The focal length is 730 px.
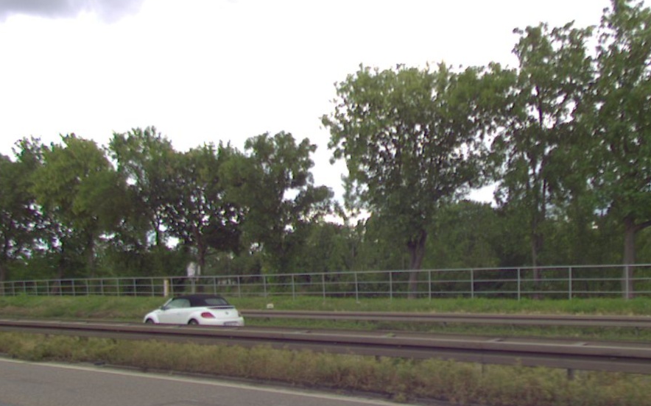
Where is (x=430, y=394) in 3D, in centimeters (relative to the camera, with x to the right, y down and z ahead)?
(140, 248, 955)

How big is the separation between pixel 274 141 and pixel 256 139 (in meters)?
0.98

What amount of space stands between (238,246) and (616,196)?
30.3m

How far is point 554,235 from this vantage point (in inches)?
1411

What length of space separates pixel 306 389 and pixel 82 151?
5178cm

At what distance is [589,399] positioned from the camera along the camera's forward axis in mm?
8255

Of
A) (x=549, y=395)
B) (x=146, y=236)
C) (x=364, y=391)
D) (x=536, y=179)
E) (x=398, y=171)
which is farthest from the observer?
(x=146, y=236)

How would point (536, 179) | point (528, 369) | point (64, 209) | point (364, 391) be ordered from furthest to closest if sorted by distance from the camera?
1. point (64, 209)
2. point (536, 179)
3. point (364, 391)
4. point (528, 369)

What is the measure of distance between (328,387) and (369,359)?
32.4 inches

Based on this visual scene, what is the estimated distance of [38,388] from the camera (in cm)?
1182

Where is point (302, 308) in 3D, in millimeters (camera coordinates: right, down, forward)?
(-1027, 4580, 32521)

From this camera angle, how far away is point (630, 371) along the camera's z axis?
8.97 meters

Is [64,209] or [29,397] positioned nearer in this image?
[29,397]

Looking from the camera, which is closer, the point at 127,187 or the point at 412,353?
the point at 412,353

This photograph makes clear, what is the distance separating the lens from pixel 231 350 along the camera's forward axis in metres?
12.9

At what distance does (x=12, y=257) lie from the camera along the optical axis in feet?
231

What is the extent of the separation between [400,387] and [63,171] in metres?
53.0

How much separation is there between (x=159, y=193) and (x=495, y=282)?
23145mm

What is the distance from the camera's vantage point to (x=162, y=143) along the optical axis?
54.1 m

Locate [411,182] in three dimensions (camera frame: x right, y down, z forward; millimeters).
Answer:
(4243, -967, 36514)

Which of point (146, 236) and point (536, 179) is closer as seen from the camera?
point (536, 179)

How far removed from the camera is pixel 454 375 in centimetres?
965

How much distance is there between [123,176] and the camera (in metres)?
49.7
